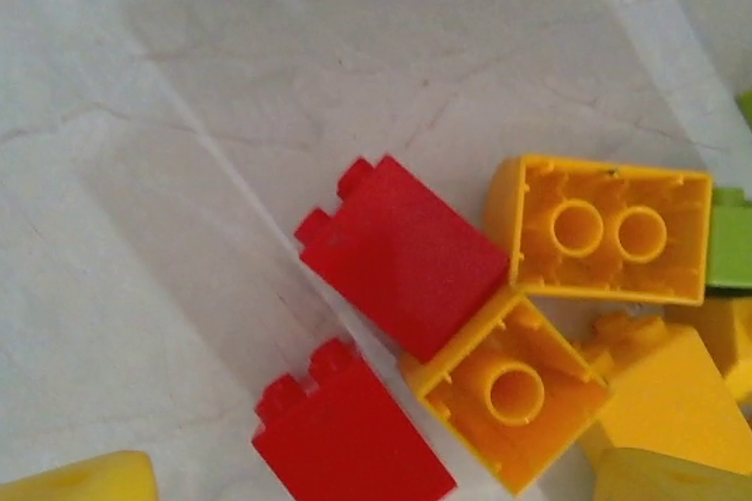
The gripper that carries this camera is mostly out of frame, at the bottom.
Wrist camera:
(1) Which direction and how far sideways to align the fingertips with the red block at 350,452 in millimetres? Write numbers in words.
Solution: five millimetres to the left
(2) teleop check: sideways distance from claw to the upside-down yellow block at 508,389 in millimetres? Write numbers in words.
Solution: thirty-one millimetres to the right
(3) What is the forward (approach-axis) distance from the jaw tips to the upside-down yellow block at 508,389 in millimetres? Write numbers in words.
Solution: thirty-two millimetres
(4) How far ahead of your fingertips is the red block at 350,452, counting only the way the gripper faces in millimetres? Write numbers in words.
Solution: twenty-seven millimetres
